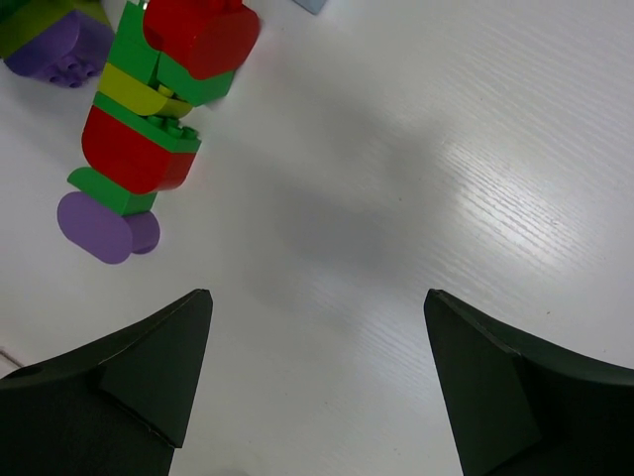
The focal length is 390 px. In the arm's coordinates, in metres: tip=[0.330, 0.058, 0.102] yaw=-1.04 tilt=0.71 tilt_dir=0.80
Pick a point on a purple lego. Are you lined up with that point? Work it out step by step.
Purple lego: at (69, 52)
Going straight down, the gripper lands at: (357, 244)
Offset right in the picture ≈ -0.179 m
Offset up in the picture ≈ 0.124 m
Picture right, in the arm's axes = (cos(yaw), sin(yaw)) = (cos(-1.04), sin(-1.04)) = (0.506, -0.862)
Picture up, in the arm's axes = (-sin(yaw), cos(yaw)) = (0.862, 0.506)
Move = offset right × picture right + offset up × picture up = -0.179 × (0.506, -0.862) + 0.124 × (0.862, 0.506) = (0.016, 0.217) m
Goal = tip + move = (0.330, 0.058) + (0.016, 0.217) = (0.346, 0.275) m
Distance to move = √(0.016² + 0.217²) = 0.218 m
Lined up (within 0.02 m)? 0.218 ≥ 0.02, so no
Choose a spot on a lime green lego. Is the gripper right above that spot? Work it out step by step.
Lime green lego: at (124, 202)
Going straight down, the gripper lands at: (357, 244)
Offset right in the picture ≈ -0.154 m
Offset up in the picture ≈ 0.029 m
Picture right, in the arm's axes = (cos(yaw), sin(yaw)) = (cos(-1.04), sin(-1.04)) = (0.506, -0.862)
Picture up, in the arm's axes = (-sin(yaw), cos(yaw)) = (0.862, 0.506)
Move = offset right × picture right + offset up × picture up = -0.154 × (0.506, -0.862) + 0.029 × (0.862, 0.506) = (-0.053, 0.147) m
Goal = tip + move = (0.330, 0.058) + (-0.053, 0.147) = (0.277, 0.205) m
Distance to move = √((-0.053)² + 0.147²) = 0.156 m
Lined up (within 0.02 m)? 0.156 ≥ 0.02, so no
